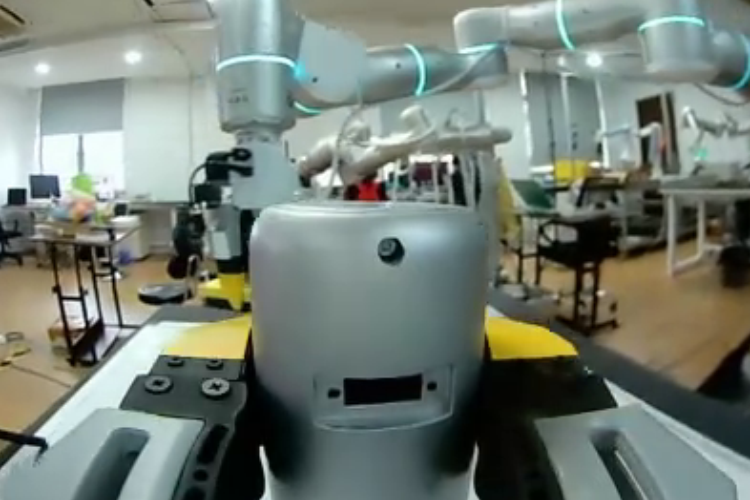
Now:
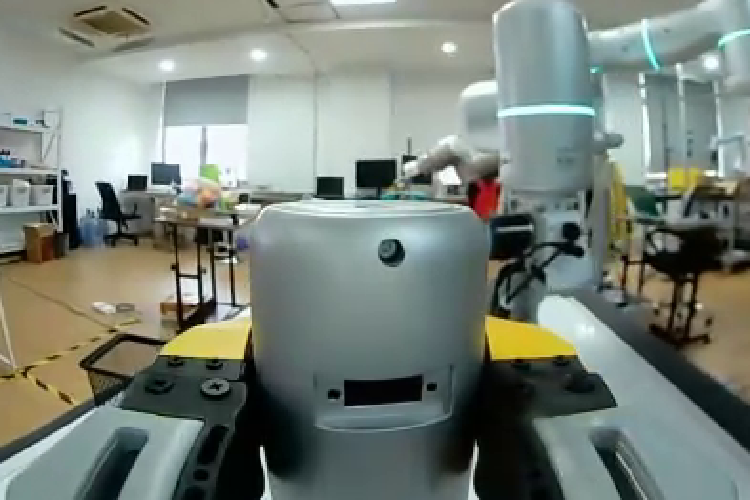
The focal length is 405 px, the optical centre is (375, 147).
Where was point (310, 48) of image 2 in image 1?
[185, 48]
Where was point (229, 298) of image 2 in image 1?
[116, 319]
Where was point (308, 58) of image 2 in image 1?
[183, 59]
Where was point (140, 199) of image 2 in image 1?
[20, 215]
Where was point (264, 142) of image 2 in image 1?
[139, 149]
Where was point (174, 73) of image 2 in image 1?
[50, 77]
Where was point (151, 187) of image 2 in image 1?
[31, 202]
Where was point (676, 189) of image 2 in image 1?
[564, 181]
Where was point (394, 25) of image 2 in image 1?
hidden
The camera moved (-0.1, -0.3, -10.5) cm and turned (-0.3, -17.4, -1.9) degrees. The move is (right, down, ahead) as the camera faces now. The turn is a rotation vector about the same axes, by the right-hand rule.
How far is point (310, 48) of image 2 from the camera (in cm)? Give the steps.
Match in image 1: (185, 48)
Lens distortion: too large to triangulate
Depth ≈ 461.6 cm
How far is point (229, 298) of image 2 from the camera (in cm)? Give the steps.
Match in image 1: (116, 319)
Lens distortion: too large to triangulate
Depth ≈ 284.8 cm
